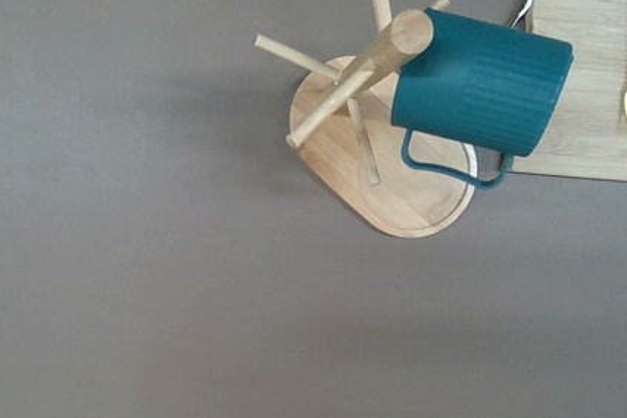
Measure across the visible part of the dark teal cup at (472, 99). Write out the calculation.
Physical size ≈ 9.7 cm
Endpoints: (398, 76), (547, 123)
Apparent size = √((547 − 398)² + (123 − 76)²) = 156 px
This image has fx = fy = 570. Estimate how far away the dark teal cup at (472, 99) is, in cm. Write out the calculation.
Depth = focal length × physical size ÷ apparent size = 570 × 9.7 ÷ 156 = 35.4 cm
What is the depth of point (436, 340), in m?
0.640
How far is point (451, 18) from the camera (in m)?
0.346
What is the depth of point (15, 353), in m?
0.626
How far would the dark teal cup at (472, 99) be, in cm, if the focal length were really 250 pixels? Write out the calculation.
Depth = focal length × physical size ÷ apparent size = 250 × 9.7 ÷ 156 = 15.5 cm
